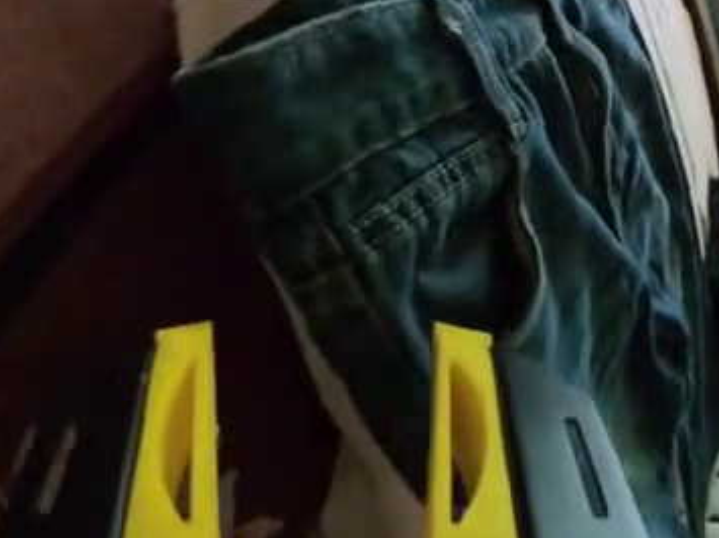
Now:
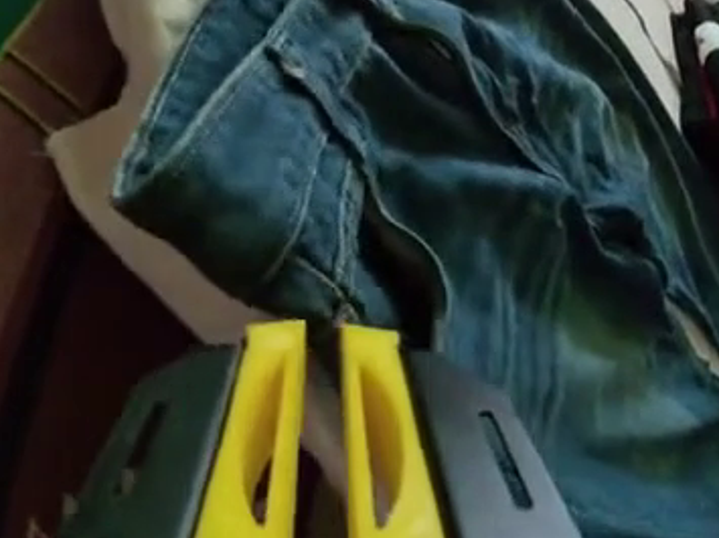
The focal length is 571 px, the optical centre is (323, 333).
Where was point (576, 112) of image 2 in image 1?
[650, 215]
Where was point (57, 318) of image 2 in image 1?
[110, 189]
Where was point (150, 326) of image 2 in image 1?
[211, 250]
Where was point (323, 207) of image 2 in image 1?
moved
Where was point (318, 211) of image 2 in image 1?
moved
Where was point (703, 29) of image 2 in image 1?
out of view
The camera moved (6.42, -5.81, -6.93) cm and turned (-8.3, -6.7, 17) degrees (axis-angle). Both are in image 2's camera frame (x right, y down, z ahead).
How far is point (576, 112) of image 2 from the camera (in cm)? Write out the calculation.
Same point in image 1: (650, 215)
Lens distortion: too large to triangulate
Depth by eye ~ 47.8 cm
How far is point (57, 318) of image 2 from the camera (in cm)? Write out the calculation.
Same point in image 1: (110, 189)
Lens distortion: too large to triangulate
Depth by eye ~ 29.0 cm
